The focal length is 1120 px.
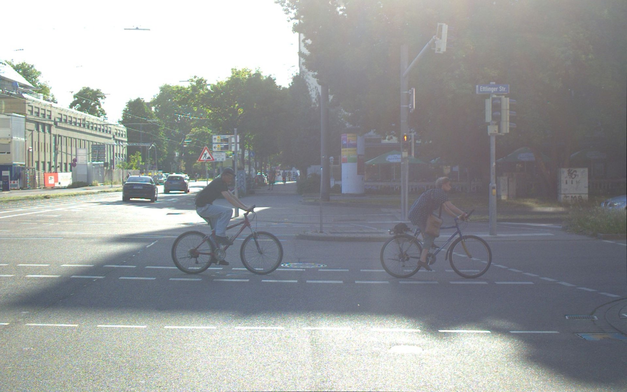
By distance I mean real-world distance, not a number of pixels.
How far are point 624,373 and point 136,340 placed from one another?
444cm

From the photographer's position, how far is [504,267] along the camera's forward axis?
1880cm

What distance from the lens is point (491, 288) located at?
1579 centimetres

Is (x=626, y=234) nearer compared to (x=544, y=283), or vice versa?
(x=544, y=283)

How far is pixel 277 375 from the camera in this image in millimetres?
8832

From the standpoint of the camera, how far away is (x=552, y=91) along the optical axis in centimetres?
4432

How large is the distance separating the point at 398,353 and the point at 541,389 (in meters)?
1.91

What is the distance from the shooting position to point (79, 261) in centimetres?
1905

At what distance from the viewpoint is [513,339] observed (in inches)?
437

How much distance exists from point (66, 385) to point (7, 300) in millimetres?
5720

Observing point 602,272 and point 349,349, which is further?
point 602,272

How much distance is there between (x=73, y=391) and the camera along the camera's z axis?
802cm

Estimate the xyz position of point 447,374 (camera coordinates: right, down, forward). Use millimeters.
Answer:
(1106, 1466, 9072)

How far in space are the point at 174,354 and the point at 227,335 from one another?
4.30 ft

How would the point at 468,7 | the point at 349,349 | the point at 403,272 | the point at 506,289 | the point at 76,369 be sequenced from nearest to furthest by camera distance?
the point at 76,369, the point at 349,349, the point at 506,289, the point at 403,272, the point at 468,7

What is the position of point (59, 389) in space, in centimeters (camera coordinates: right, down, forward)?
(-183, 142, 811)

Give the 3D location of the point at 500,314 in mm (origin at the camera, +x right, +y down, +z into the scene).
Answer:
(2186, 1408, 12936)

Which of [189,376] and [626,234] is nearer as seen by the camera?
[189,376]

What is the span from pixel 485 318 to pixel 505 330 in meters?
1.09

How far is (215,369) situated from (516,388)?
2375 mm

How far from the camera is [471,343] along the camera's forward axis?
1080cm

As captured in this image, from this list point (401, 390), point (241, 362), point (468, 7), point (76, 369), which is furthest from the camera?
point (468, 7)

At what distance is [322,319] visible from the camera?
12.2 m
